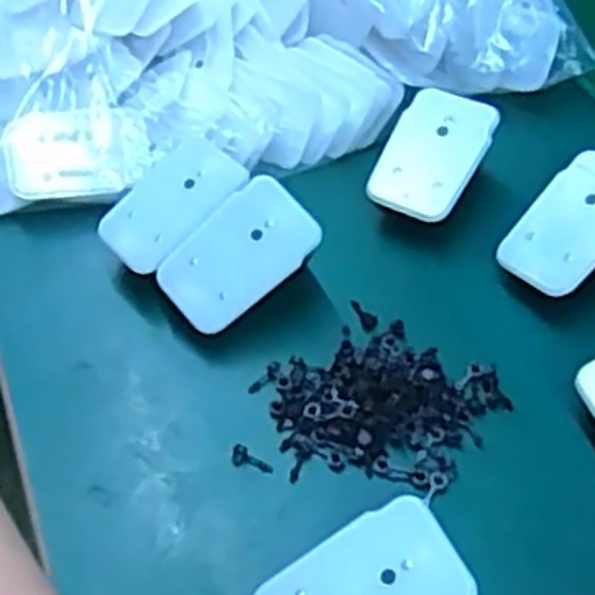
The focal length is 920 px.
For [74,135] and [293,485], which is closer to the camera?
[293,485]

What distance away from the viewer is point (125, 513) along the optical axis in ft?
1.197

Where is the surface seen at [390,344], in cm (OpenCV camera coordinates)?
(4.0, 2.0, 40.7)

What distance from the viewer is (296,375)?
399 mm

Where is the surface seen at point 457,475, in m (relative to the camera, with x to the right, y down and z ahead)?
(0.064, 0.071, 0.373)

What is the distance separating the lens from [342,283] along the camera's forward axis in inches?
17.35

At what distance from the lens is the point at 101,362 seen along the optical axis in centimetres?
41.0

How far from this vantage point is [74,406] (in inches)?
15.64

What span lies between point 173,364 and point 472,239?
158 millimetres

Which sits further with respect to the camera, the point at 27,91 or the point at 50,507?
the point at 27,91

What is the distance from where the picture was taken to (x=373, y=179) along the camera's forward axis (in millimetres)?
444

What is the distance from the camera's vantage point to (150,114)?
466 millimetres

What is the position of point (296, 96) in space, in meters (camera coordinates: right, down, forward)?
(-0.001, -0.107, 0.486)

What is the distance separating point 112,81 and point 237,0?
93 mm

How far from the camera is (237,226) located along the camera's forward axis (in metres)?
0.410

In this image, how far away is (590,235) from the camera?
40.5cm

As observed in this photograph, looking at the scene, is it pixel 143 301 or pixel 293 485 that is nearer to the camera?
pixel 293 485

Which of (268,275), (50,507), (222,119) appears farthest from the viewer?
(222,119)

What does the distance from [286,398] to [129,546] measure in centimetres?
8.8

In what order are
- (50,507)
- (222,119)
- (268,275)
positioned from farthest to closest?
(222,119) → (268,275) → (50,507)

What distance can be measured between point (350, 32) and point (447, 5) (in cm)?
5.5

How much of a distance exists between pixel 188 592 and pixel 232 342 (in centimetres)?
11.6

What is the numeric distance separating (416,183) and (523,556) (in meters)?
0.177
